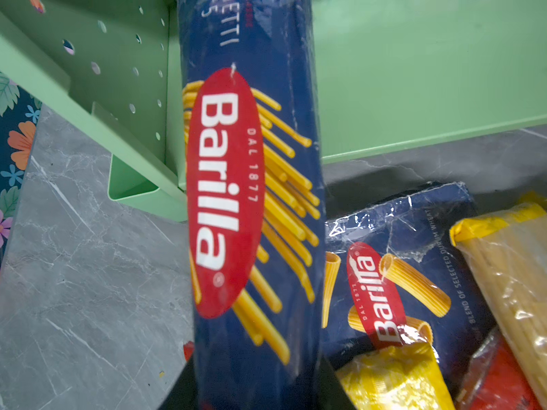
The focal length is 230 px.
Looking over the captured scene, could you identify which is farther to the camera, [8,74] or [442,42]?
[442,42]

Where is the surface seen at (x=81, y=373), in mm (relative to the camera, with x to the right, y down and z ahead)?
(-228, 188, 256)

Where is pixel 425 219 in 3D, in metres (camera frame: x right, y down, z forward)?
(0.129, 0.012, 0.205)

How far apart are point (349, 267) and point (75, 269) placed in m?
0.351

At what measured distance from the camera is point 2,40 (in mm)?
70

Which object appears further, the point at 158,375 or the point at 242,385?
the point at 158,375

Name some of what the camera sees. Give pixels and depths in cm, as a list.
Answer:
- spaghetti pack (249, 213): 5.6 cm
- rigatoni pack (405, 231): 20.5 cm

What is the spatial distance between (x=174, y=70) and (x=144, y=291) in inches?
9.40

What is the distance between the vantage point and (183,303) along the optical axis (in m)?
0.267

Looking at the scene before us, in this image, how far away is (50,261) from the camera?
0.999ft

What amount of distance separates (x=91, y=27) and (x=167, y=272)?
237 millimetres

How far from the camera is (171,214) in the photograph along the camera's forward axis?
0.262 meters

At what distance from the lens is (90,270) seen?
0.963 feet

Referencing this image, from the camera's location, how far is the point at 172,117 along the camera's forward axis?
0.190 m

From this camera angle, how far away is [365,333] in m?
0.187

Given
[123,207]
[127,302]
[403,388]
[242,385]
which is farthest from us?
[123,207]

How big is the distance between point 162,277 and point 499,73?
0.356 meters

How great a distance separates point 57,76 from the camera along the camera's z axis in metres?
0.086
